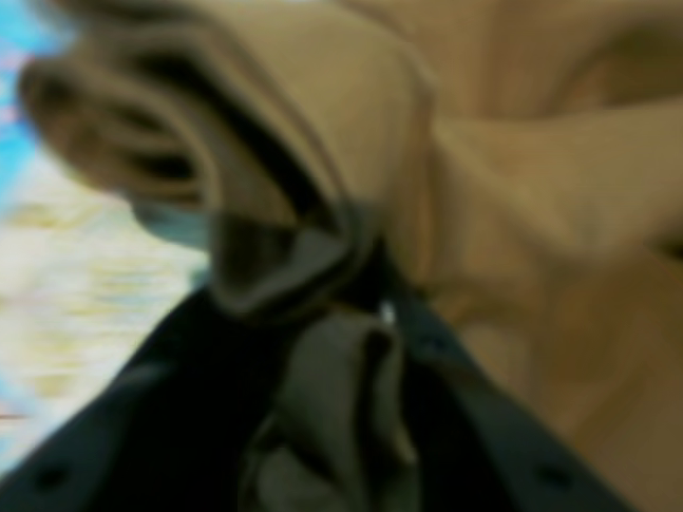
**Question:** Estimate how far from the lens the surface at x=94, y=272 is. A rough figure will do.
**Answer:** 170 mm

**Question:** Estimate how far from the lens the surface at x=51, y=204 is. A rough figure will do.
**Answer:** 168 mm

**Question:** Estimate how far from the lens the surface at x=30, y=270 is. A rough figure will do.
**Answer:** 170 mm

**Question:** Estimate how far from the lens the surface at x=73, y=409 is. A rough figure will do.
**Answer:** 175 mm

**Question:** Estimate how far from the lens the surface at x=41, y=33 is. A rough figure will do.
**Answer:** 163 mm

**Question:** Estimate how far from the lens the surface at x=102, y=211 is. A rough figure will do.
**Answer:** 168 mm

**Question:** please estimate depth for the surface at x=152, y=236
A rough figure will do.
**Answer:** 169 mm

